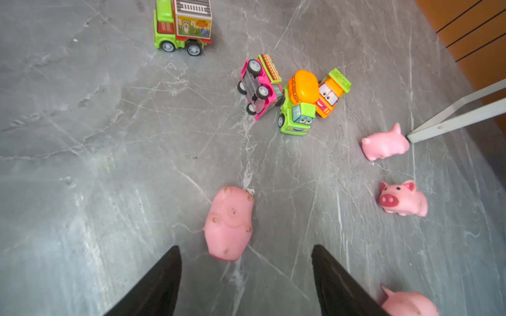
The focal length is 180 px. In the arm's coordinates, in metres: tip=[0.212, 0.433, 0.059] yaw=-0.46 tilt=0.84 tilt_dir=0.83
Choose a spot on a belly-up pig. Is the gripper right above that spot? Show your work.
Belly-up pig: at (229, 222)
Spot straight below the gripper: (236, 248)
Error right in the picture: about -0.004 m
Error up in the picture: about 0.013 m
Picture right, in the arm's axes = (cos(yaw), sin(yaw)) = (cos(-0.46), sin(-0.46)) = (0.896, -0.444)
Picture up, in the arm's axes = (-sin(yaw), cos(yaw)) = (0.444, 0.896)
Move = error right * picture right + error up * picture up = -0.004 * (0.896, -0.444) + 0.013 * (0.444, 0.896) = (0.002, 0.013) m
Goal = tip + move = (0.212, 0.433) + (0.002, 0.013) = (0.214, 0.446) m
Length of the move = sqrt(0.002^2 + 0.013^2) = 0.013 m
Lined up (within 0.02 m)? 0.013 < 0.02, so yes
